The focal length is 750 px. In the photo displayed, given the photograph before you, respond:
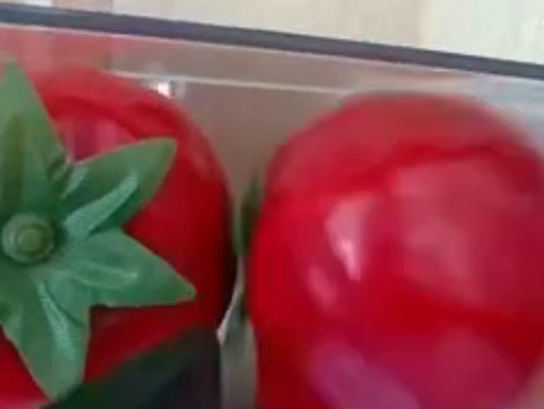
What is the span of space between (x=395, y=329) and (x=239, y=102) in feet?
0.310

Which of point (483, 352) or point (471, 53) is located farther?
point (471, 53)

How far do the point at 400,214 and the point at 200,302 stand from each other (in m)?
0.035

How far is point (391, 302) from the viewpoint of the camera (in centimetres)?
9.6

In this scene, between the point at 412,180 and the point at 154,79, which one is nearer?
the point at 412,180

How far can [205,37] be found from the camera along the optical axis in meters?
0.174

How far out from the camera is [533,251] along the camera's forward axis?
99 millimetres

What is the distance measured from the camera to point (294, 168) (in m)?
0.112

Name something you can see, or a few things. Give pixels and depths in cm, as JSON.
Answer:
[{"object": "blurred tomato", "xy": [402, 286], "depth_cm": 9.6}]

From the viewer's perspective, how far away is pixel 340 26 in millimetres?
183

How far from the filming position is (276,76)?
7.11 inches

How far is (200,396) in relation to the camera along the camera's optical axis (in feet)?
0.312

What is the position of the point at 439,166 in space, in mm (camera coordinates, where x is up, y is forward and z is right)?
(5, 101, 23)

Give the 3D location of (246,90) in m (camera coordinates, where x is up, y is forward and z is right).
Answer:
(0.027, 0.179, -0.005)

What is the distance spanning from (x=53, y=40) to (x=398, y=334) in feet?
0.347

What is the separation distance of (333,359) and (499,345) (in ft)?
0.073

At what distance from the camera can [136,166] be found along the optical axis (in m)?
0.107

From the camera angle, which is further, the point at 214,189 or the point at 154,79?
the point at 154,79
